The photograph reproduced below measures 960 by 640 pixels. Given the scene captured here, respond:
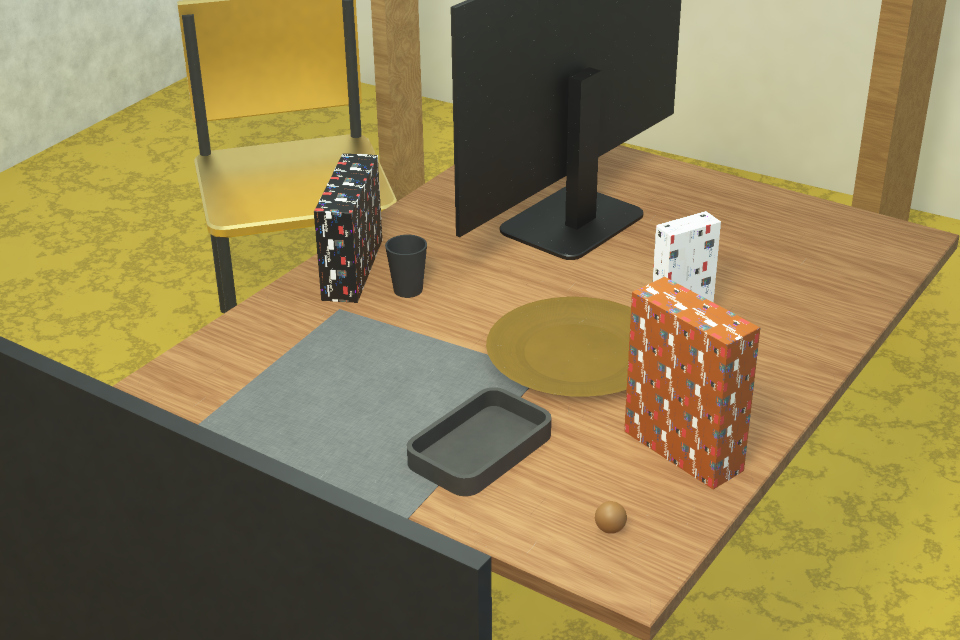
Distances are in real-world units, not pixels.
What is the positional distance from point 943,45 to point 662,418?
8.103ft

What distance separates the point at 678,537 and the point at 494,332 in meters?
0.494

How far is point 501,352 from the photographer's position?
2.046 metres

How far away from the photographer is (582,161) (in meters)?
2.310

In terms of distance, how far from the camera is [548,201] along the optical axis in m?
2.459

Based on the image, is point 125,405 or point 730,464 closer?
point 125,405

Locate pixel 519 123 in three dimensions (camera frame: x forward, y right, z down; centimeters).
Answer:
(218.0, 6.2, -30.7)

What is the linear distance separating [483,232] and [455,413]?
1.852 ft

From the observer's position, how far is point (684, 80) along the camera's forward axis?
4.344m

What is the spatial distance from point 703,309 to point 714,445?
17.4 centimetres

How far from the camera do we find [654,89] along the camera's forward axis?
2.462m

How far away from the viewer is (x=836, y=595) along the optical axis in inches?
109.47

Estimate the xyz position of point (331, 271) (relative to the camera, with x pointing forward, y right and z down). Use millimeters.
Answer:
(2171, -231, -75)

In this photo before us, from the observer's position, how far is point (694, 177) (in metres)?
2.554

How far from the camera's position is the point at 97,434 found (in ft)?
4.562

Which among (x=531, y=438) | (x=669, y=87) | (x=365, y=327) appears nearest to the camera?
(x=531, y=438)

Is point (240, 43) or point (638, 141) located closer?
point (240, 43)
